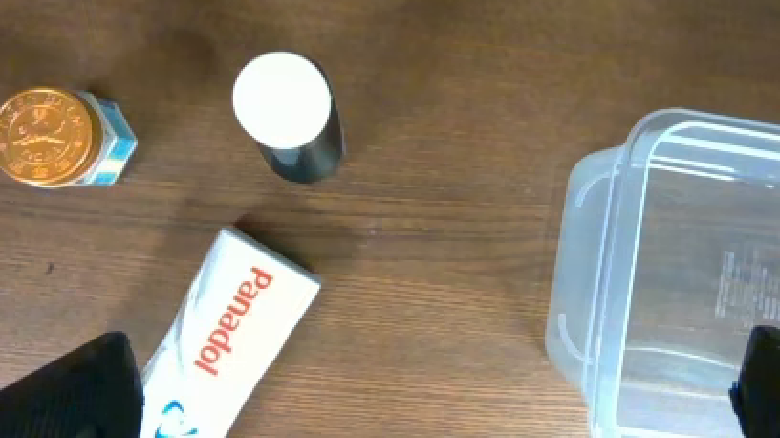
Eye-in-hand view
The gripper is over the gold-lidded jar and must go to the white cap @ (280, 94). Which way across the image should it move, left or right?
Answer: right
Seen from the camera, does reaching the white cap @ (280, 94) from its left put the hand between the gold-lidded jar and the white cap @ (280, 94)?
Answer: yes
